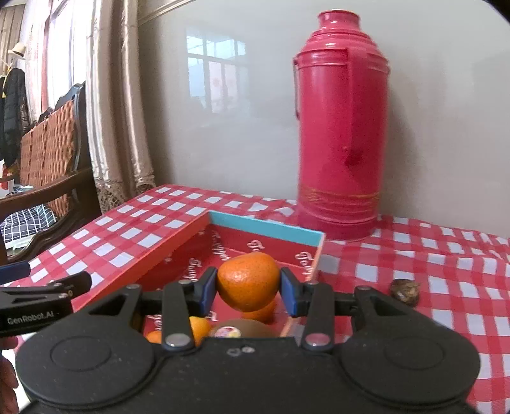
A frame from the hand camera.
The small orange is approximately 3.4 cm in width.
The camera is separated from the tall pink thermos by 28.9 cm.
The camera is separated from the small orange by 11.7 cm.
When the red box and the sticker are compared by distance to the camera, the closer is the sticker.
